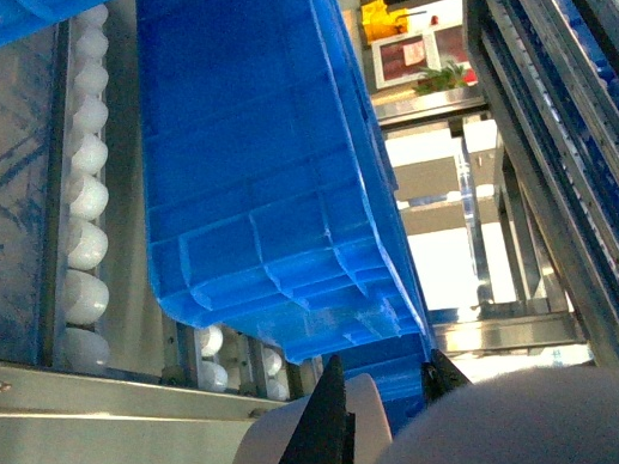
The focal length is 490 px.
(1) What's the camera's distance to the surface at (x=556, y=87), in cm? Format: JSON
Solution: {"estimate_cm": 86.5}
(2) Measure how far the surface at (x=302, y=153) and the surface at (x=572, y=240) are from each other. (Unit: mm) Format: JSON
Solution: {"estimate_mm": 758}
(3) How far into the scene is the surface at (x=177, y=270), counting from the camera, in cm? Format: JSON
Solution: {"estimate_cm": 33.3}
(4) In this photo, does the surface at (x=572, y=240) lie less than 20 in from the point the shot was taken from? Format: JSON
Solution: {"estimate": false}
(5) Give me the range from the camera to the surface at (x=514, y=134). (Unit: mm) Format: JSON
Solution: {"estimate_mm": 1023}
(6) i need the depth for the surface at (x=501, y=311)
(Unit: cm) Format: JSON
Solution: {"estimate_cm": 95.3}
